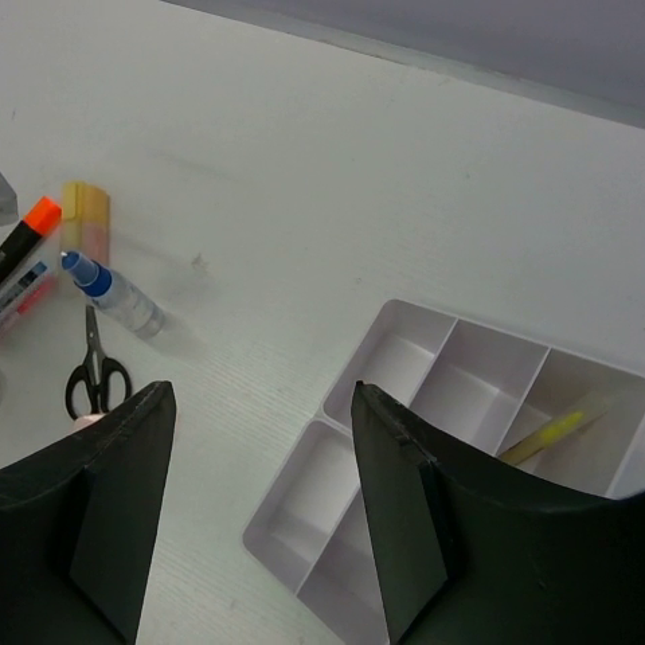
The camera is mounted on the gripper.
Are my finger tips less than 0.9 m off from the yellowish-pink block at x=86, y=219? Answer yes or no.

yes

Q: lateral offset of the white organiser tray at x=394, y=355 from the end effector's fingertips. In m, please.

0.102 to the right

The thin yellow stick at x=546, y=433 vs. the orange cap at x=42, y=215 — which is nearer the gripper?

thin yellow stick

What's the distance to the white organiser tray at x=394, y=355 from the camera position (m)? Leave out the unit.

0.409

